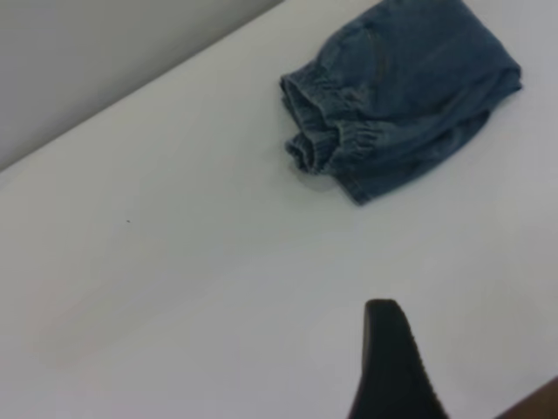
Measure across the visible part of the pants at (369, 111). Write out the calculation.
True size ≈ 26.0 cm
Endpoints: (300, 168), (481, 23)
Apparent size = √((481 − 300)² + (168 − 23)²) = 232 px
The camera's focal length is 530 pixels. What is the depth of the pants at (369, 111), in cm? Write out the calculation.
Distance from the camera = focal length × true size / apparent size = 530 × 26.0 / 232 = 59.4 cm
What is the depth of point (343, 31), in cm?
65.1
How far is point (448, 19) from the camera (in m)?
0.62
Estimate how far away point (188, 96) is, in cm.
70.4
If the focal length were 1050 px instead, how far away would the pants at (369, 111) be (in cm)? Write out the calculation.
Distance from the camera = focal length × true size / apparent size = 1050 × 26.0 / 232 = 117.7 cm
